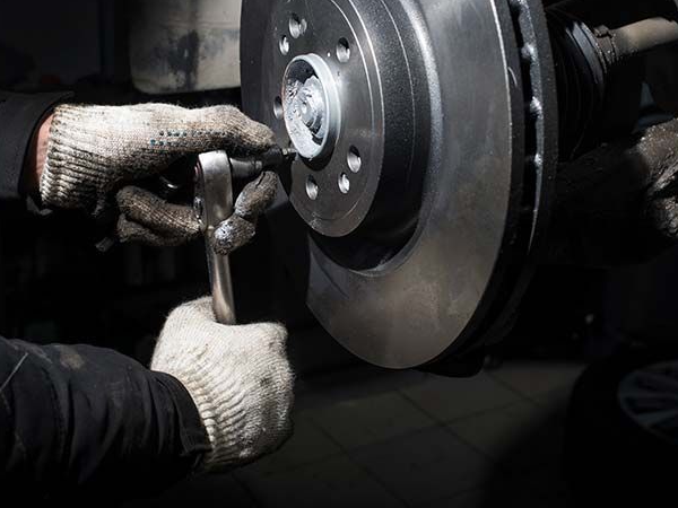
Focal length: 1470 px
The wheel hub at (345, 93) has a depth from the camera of 90.2 centimeters.
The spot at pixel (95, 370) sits 87.5 centimeters from the camera.
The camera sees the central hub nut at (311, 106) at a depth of 91.7 centimeters.
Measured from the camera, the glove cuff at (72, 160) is 93.2 centimeters away.
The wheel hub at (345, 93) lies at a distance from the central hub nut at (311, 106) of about 2.7 centimeters.
